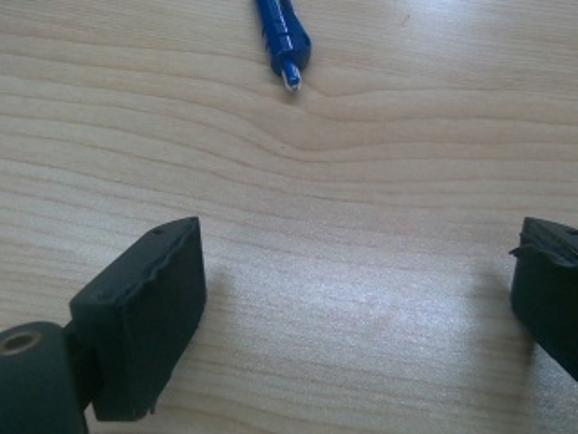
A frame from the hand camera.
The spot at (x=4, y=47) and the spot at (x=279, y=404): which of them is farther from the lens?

spot at (x=4, y=47)

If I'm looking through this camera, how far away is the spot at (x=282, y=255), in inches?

4.3

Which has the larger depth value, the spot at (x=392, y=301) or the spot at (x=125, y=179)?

spot at (x=125, y=179)

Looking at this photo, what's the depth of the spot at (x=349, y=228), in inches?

4.4

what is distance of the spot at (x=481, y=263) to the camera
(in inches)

4.1

